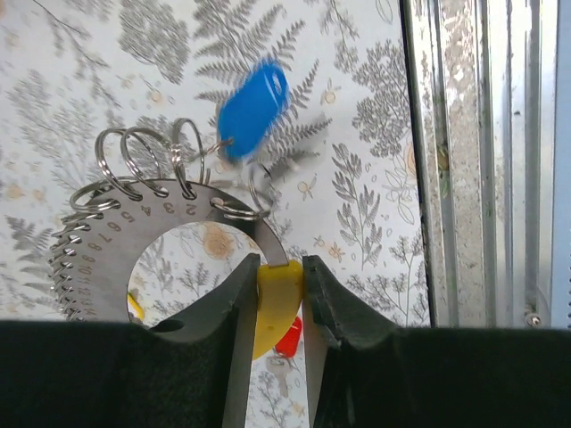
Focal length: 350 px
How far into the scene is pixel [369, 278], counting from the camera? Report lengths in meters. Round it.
about 0.30 meters
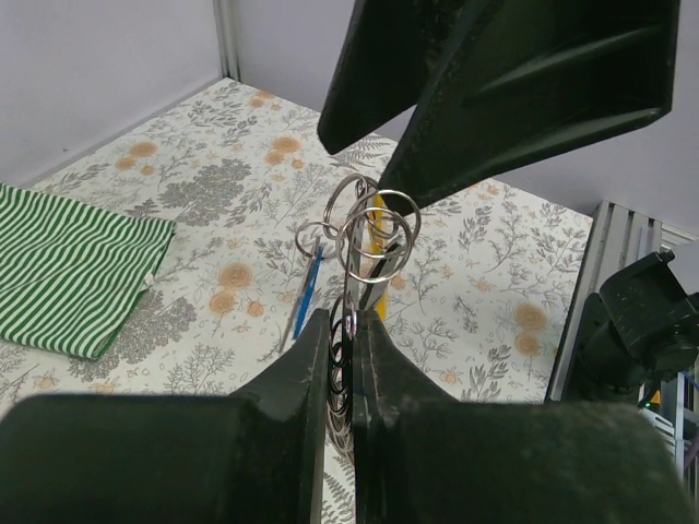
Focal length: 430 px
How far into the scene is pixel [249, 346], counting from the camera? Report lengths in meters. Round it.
about 0.45 meters
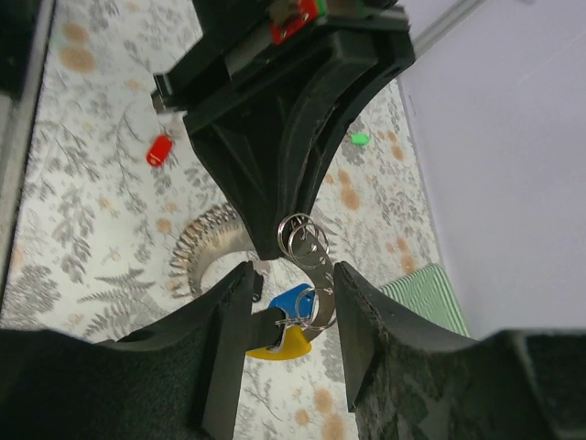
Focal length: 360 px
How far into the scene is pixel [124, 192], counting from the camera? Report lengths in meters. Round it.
about 0.42 meters
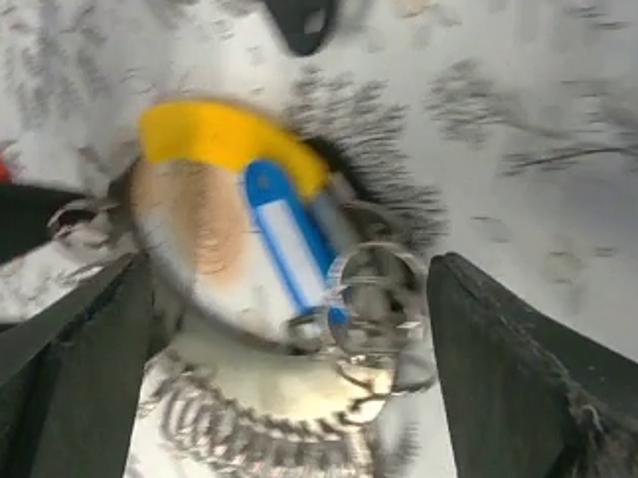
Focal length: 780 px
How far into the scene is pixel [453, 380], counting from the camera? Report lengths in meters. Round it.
about 0.13 meters
